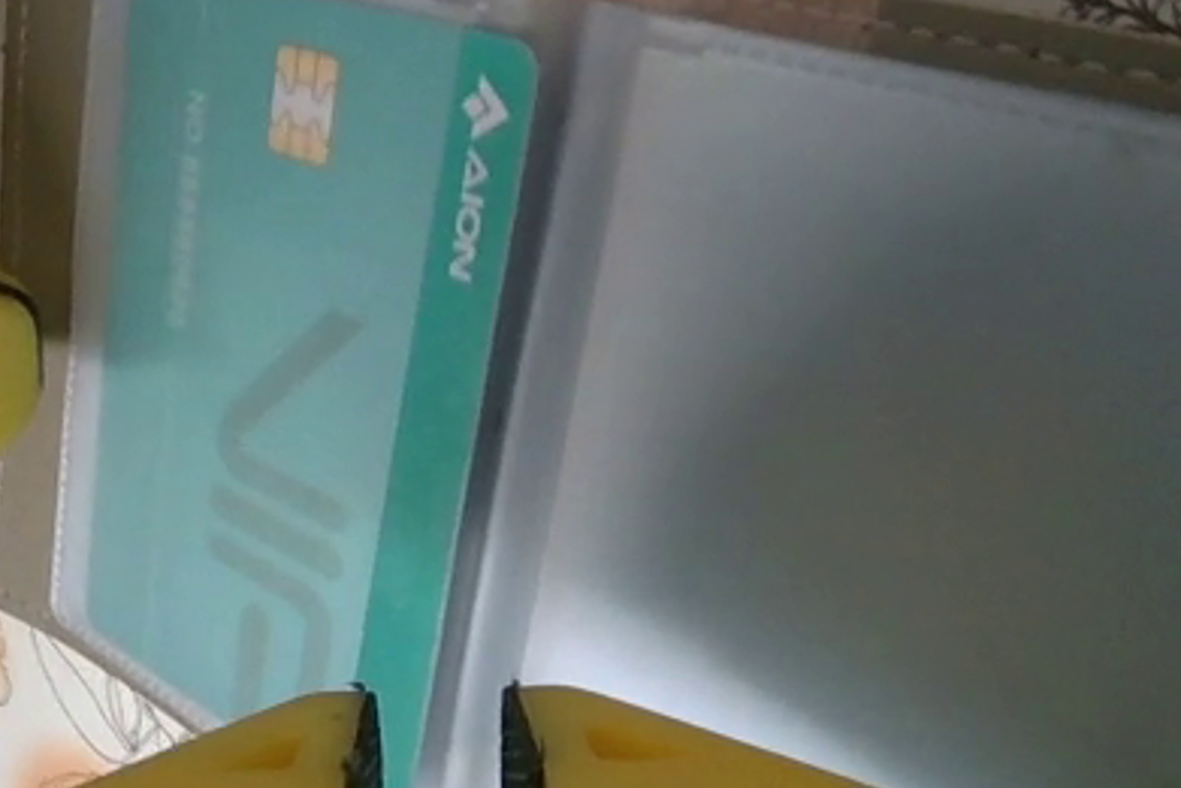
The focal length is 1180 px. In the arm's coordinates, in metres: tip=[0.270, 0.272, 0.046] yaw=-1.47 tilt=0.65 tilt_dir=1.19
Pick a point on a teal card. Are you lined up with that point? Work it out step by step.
Teal card: at (321, 149)
Spot straight below the gripper: (567, 640)
Offset right in the picture: about -0.028 m
Offset up in the picture: about 0.046 m
Picture right, in the arm's axes = (cos(yaw), sin(yaw)) = (cos(-1.47), sin(-1.47)) = (0.101, -0.995)
Picture up, in the arm's axes = (-sin(yaw), cos(yaw)) = (0.995, 0.101)
Move = offset right * picture right + offset up * picture up = -0.028 * (0.101, -0.995) + 0.046 * (0.995, 0.101) = (0.043, 0.033) m
New position = tip + move = (0.270, 0.272) + (0.043, 0.033) = (0.313, 0.305) m
Length of the move = sqrt(0.043^2 + 0.033^2) = 0.054 m
Lined up (within 0.02 m)? 0.054 >= 0.02, so no
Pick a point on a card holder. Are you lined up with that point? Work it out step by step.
Card holder: at (925, 445)
Spot straight below the gripper: (567, 640)
Offset right in the picture: about 0.030 m
Offset up in the picture: about 0.023 m
Picture right, in the arm's axes = (cos(yaw), sin(yaw)) = (cos(-1.47), sin(-1.47)) = (0.101, -0.995)
Picture up, in the arm's axes = (-sin(yaw), cos(yaw)) = (0.995, 0.101)
Move = offset right * picture right + offset up * picture up = 0.030 * (0.101, -0.995) + 0.023 * (0.995, 0.101) = (0.026, -0.028) m
New position = tip + move = (0.270, 0.272) + (0.026, -0.028) = (0.296, 0.244) m
Length of the move = sqrt(0.026^2 + (-0.028)^2) = 0.038 m
Lined up (within 0.02 m)? 0.038 >= 0.02, so no
